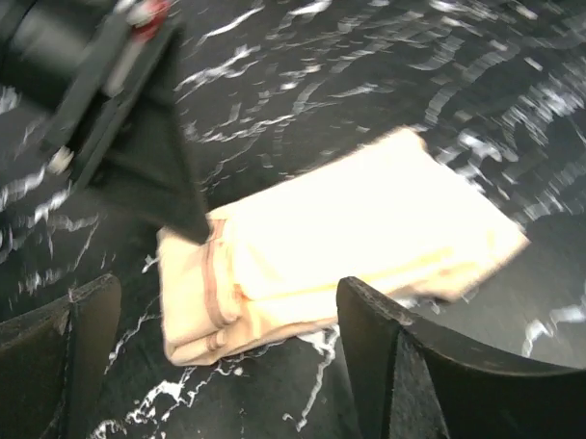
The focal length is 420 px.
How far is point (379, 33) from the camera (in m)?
0.320
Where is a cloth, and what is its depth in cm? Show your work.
Location: (351, 231)
Edges: (161, 326), (478, 192)
Size in the image = sqrt((478 - 161)^2 + (326 - 192)^2) = 344 px
Actual size ≈ 20.2 cm
Distance from the camera = focal length * actual size / size in the image = 420 * 20.2 / 344 = 24.7 cm
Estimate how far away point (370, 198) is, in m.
0.258
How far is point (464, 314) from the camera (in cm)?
22.1
